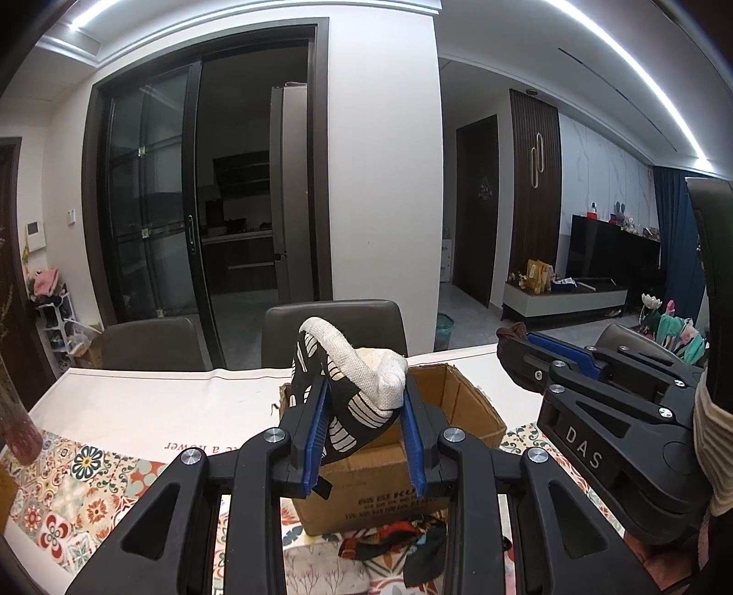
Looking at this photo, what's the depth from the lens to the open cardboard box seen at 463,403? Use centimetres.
Depth: 34.3cm.
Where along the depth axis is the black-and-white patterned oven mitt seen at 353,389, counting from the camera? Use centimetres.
It's roughly 10.5cm from the lens.
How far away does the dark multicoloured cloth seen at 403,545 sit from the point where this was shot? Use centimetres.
It's about 24.3cm away.
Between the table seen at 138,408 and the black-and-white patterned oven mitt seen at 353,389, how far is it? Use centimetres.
About 63.1cm, straight-line.
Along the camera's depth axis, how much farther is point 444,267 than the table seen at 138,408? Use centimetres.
Something like 315.2cm.
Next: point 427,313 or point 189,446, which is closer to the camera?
Closer: point 189,446
